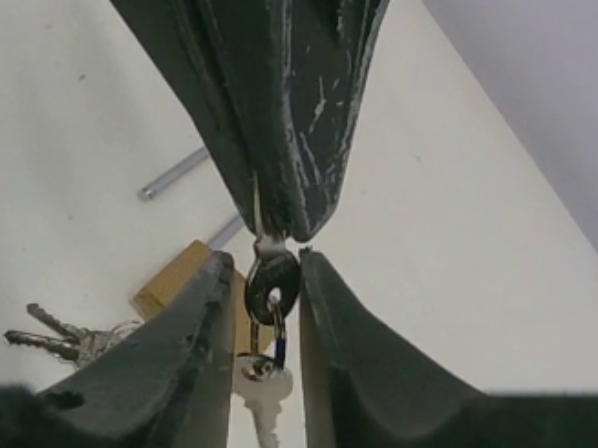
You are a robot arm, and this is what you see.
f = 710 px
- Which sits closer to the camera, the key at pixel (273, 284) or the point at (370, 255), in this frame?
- The key at pixel (273, 284).
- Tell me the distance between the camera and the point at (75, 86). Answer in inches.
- 13.9 in.
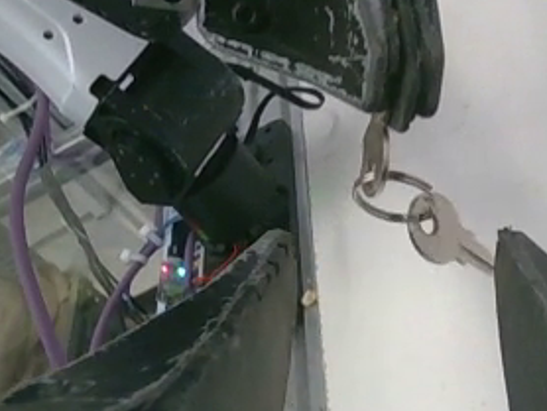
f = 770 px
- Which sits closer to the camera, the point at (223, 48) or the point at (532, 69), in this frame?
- The point at (223, 48).
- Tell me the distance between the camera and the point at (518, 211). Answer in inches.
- 16.4 in.
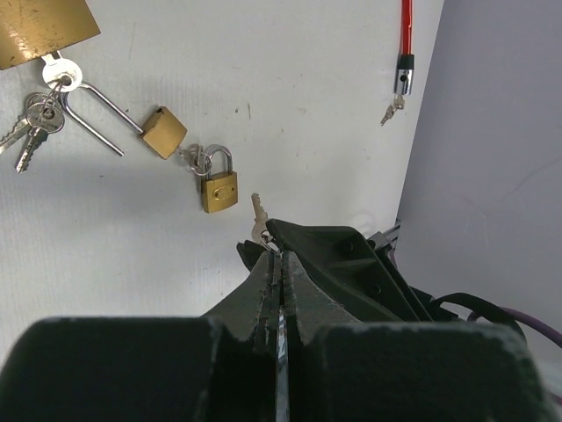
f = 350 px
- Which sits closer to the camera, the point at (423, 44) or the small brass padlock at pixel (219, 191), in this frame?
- The small brass padlock at pixel (219, 191).
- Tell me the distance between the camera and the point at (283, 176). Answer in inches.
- 15.6 in.
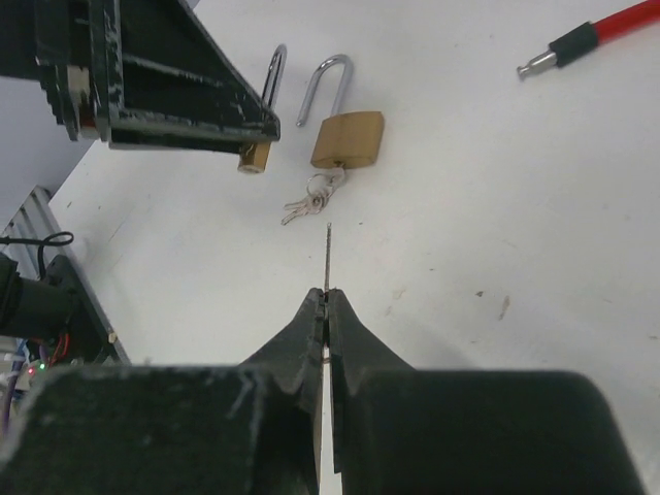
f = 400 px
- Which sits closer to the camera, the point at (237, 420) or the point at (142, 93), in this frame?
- The point at (237, 420).
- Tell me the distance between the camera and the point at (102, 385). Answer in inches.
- 1.3 in.
